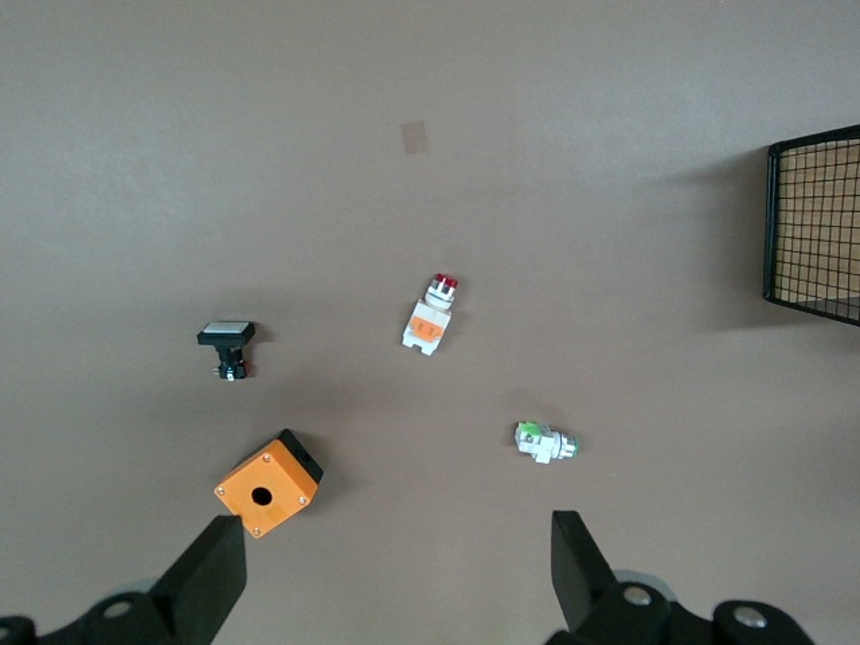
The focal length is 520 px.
Operator: Checking alignment with the orange box at x=273, y=484: does the arm go left or right?
[1] left
[2] right
Robot: 1
Operator: Approach-axis distance from fingertips to the orange box at x=273, y=484, please.
[1] 0.35 m
[2] 0.18 m
Robot: 1
